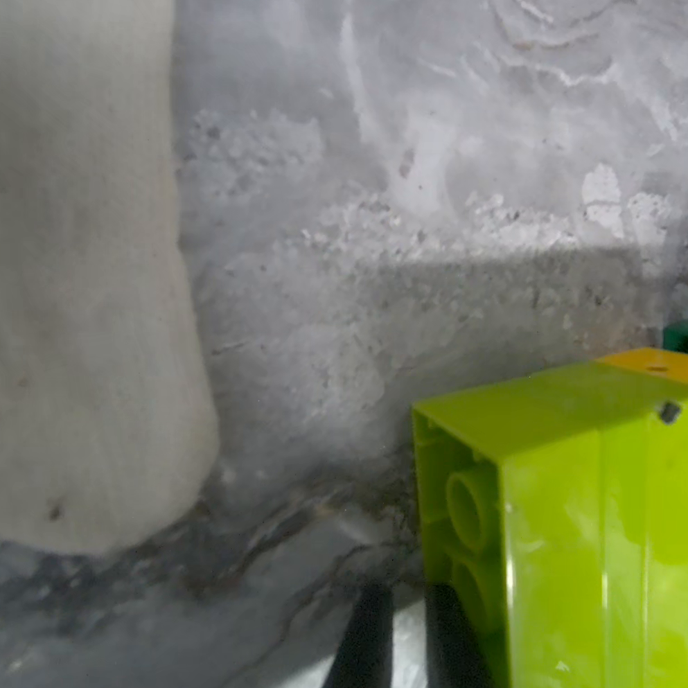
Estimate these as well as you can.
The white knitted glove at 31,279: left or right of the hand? Left
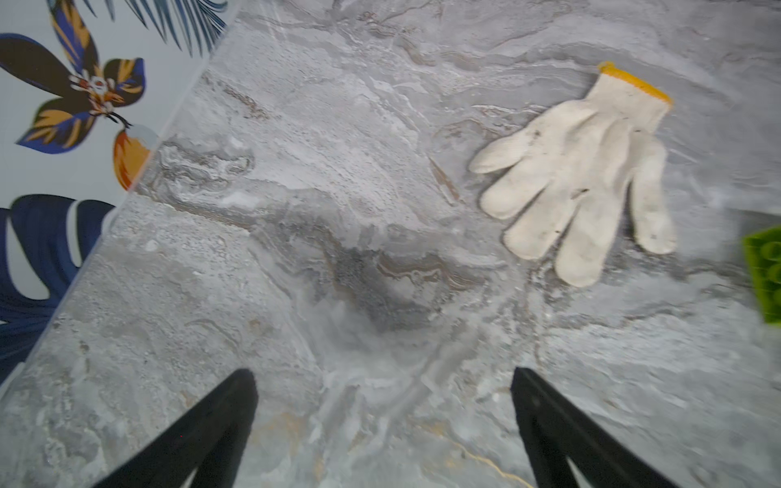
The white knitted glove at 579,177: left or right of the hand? Right
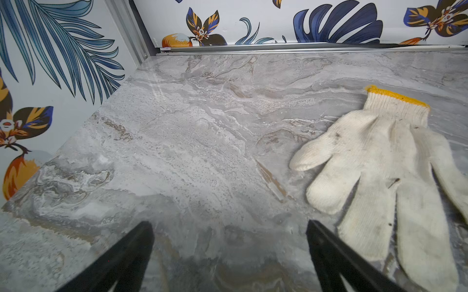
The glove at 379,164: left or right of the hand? Right
